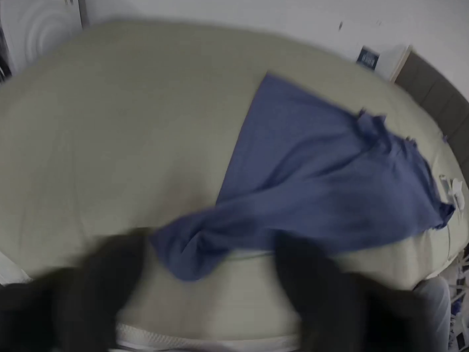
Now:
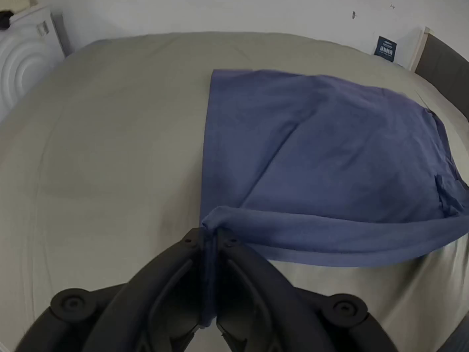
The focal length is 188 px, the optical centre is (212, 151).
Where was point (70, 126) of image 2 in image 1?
[101, 66]
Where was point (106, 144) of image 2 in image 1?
[135, 77]
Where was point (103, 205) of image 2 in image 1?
[134, 106]
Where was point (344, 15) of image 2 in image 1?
[332, 25]
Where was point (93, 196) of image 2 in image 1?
[125, 101]
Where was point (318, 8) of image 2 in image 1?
[309, 16]
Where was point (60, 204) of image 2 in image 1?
[96, 106]
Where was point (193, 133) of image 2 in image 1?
[200, 77]
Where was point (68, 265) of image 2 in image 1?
[98, 140]
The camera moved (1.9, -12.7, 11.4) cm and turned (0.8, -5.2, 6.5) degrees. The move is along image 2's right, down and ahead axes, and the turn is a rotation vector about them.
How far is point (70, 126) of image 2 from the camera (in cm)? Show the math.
Same point in image 1: (101, 66)
Lens distortion: too large to triangulate
Estimated depth ~ 30.1 cm
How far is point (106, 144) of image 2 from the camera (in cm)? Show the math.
Same point in image 1: (135, 77)
Lens distortion: too large to triangulate
Estimated depth ~ 26.6 cm
